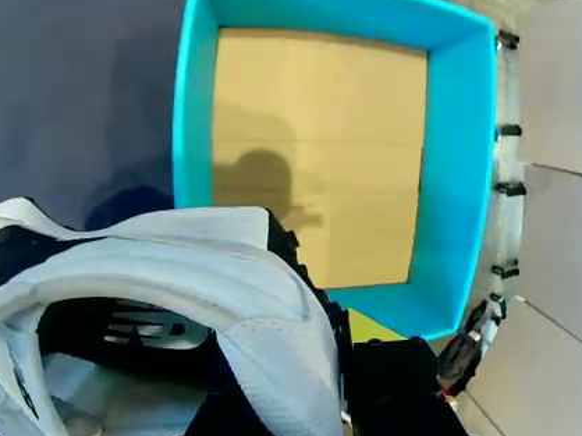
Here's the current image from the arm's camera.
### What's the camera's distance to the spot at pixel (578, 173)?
29.8 in.

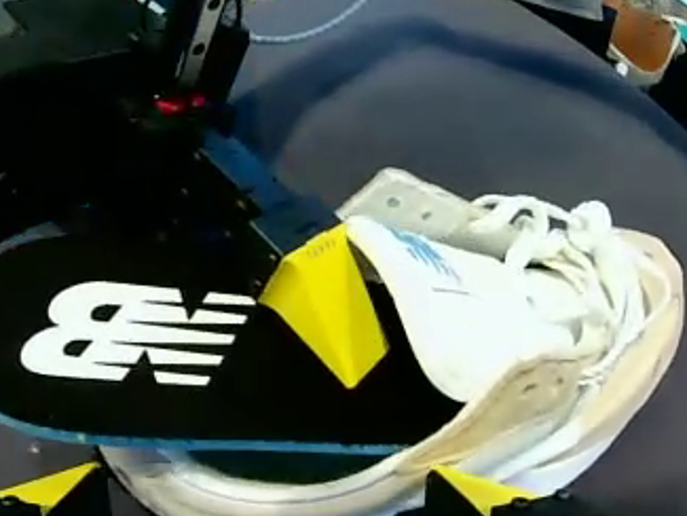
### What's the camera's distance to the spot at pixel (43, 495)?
2.6 in.

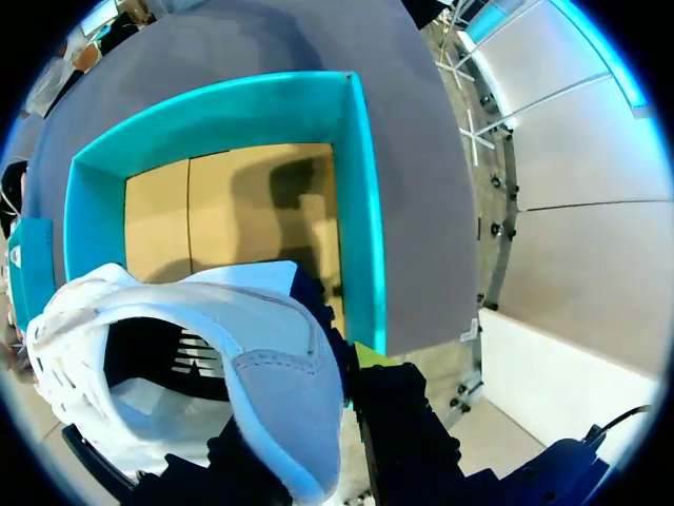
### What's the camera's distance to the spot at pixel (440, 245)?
12.5 in.

